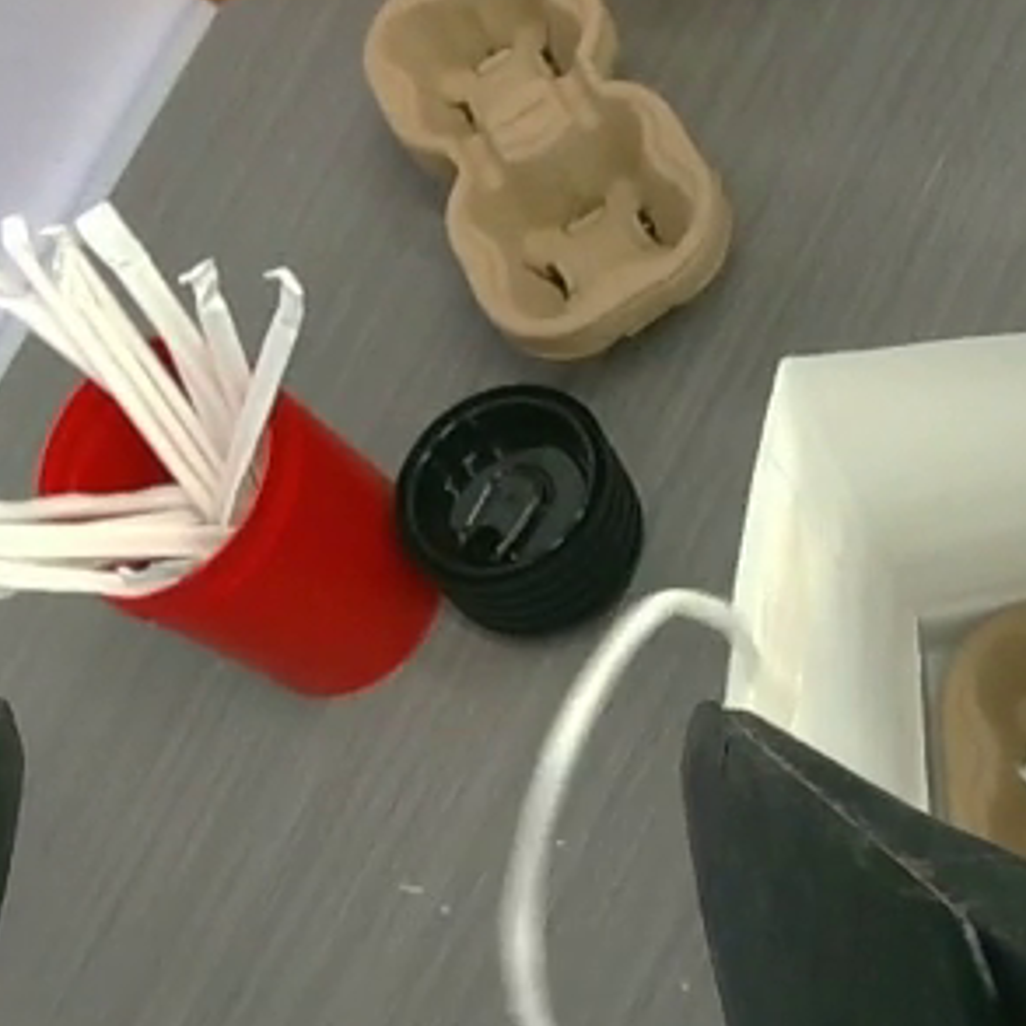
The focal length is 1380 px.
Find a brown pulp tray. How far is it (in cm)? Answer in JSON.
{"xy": [590, 218], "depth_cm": 60.4}
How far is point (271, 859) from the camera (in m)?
0.60
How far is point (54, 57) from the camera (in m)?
0.76
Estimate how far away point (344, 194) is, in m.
0.70
